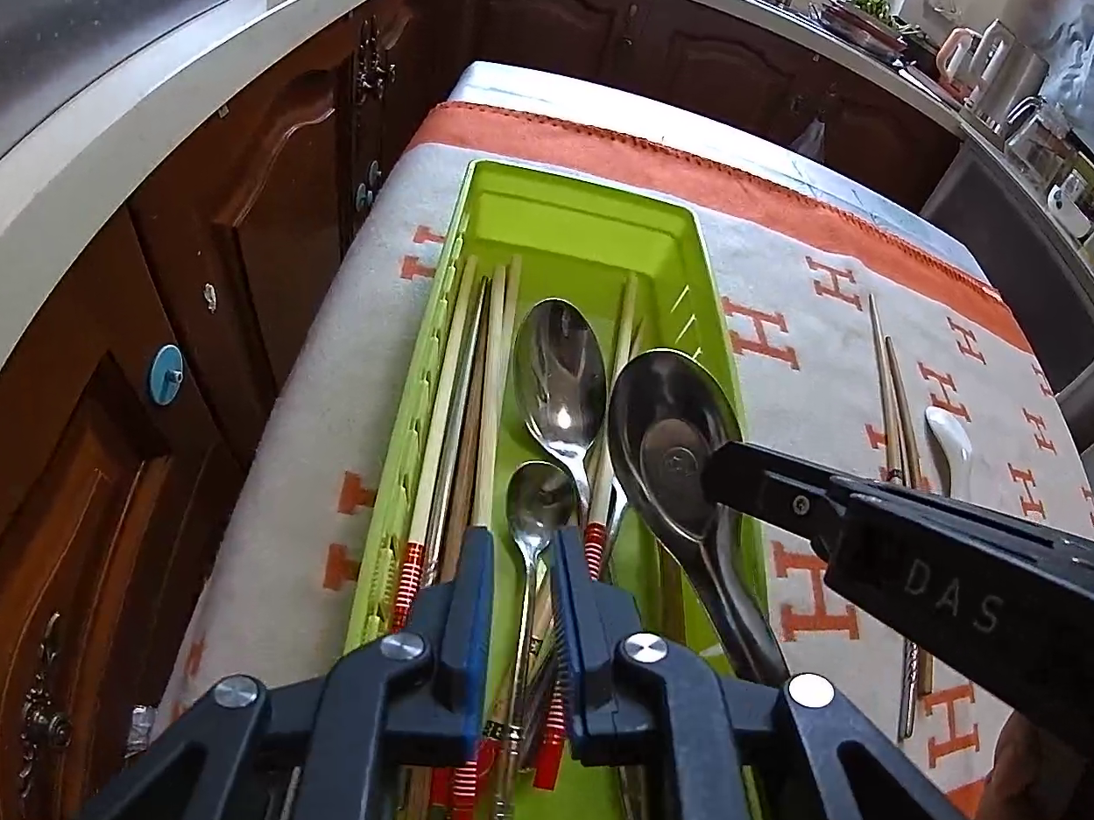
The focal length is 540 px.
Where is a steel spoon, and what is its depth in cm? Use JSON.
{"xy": [561, 374], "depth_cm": 20.6}
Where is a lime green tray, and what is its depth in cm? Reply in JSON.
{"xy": [570, 217], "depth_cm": 26.5}
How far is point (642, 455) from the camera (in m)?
0.159
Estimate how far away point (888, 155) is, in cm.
84.2
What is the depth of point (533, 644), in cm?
16.1
